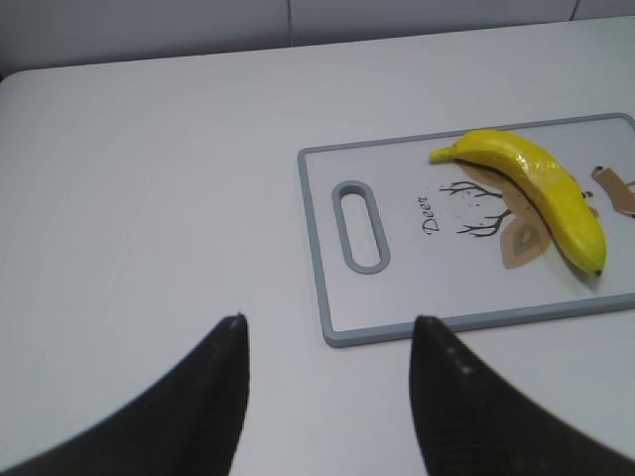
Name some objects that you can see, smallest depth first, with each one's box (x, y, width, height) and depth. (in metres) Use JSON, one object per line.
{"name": "white cutting board", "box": [299, 114, 336, 232], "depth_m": 0.408}
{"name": "yellow banana", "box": [430, 130, 176, 146], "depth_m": 0.415}

